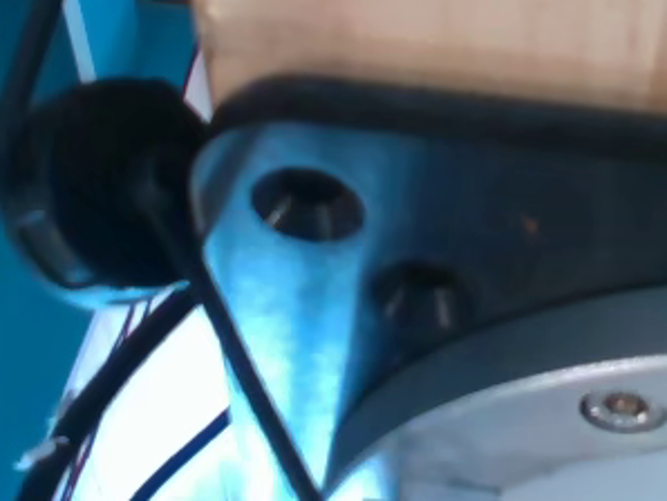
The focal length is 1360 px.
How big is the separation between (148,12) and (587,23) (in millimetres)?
1268

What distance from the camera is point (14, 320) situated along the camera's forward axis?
1194mm

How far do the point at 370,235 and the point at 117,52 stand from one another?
1184 mm

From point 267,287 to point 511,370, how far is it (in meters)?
0.03

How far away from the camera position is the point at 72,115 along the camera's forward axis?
0.15 meters

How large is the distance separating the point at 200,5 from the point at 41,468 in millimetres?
110

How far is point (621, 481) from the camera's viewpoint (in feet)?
0.45

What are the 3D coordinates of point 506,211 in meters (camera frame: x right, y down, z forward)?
(0.018, -0.004, 0.138)

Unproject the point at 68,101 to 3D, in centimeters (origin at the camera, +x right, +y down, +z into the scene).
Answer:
(-3.0, -1.7, 15.3)

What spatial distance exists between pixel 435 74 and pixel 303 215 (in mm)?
23

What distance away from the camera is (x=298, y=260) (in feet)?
0.50

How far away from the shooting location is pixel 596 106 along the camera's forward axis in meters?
0.13

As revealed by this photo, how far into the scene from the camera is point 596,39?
12.4 cm

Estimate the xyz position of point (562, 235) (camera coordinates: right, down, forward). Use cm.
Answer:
(2.3, -0.1, 13.9)

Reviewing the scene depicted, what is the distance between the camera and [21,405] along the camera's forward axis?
45.42 inches

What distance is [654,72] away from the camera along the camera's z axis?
12.6 centimetres

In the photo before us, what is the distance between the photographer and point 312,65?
0.441ft

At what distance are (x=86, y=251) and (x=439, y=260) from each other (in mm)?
39
